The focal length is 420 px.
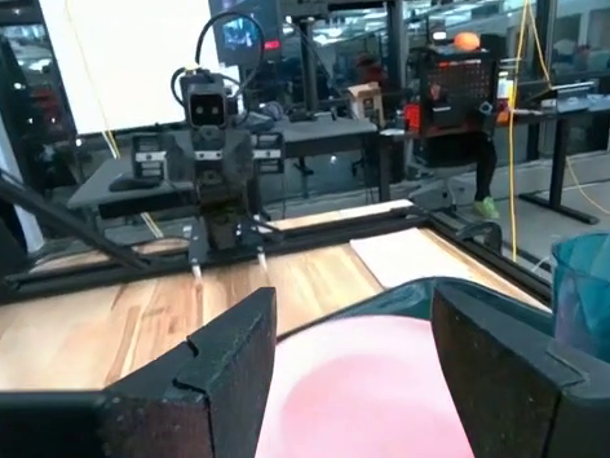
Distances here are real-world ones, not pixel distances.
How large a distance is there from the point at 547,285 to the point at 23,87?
3.605 m

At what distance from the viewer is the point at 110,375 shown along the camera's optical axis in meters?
0.460

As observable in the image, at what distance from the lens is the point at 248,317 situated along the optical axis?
0.275ft

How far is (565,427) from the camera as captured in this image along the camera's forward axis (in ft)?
0.184

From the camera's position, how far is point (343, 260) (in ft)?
2.209

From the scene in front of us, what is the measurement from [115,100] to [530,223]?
280.7cm

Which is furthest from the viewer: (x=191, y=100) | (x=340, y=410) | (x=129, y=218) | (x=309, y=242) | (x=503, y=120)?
(x=503, y=120)

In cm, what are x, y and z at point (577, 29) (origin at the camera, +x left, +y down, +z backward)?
(-235.1, -172.7, -350.6)

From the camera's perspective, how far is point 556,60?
11.700 feet

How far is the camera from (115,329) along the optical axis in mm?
546

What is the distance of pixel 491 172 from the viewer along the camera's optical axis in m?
2.643

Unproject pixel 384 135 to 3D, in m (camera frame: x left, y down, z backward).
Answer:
(-0.437, -0.512, -2.276)

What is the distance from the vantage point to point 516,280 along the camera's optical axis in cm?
53.3

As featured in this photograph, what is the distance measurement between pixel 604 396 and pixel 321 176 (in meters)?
3.475

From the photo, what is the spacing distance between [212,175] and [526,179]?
348.9cm

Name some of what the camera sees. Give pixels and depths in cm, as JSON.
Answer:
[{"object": "plate", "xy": [365, 387], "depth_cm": 39.1}]

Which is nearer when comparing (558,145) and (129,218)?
(129,218)

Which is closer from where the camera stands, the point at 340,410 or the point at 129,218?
the point at 340,410
